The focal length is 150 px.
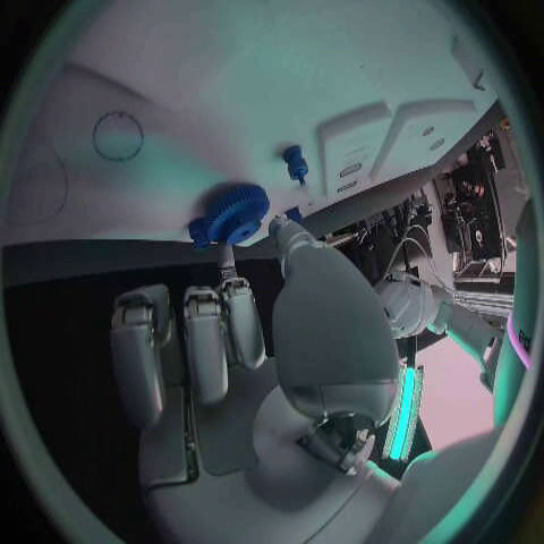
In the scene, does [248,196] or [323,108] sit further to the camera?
[248,196]

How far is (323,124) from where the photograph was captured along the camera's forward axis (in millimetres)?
76

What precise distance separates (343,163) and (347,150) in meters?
0.020

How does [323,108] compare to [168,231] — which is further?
[168,231]

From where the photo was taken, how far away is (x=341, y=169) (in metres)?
0.125

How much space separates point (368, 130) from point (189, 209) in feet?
0.490

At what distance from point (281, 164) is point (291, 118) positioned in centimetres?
3.9

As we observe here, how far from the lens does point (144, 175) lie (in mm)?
63

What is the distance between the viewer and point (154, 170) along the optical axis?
2.53 inches

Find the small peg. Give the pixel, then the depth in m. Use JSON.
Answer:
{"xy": [295, 162], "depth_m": 0.094}

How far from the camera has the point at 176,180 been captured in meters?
0.080

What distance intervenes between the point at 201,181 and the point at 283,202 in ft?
0.347

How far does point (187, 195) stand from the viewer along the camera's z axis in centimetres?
9.8

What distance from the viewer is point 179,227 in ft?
0.433

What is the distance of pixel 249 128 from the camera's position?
68 millimetres

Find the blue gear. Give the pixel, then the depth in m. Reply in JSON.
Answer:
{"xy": [235, 211], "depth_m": 0.119}

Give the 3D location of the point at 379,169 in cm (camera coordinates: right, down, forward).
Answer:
(13.2, -9.8, 13.7)

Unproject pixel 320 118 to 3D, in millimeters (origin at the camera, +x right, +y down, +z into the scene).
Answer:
(32, -74, 71)
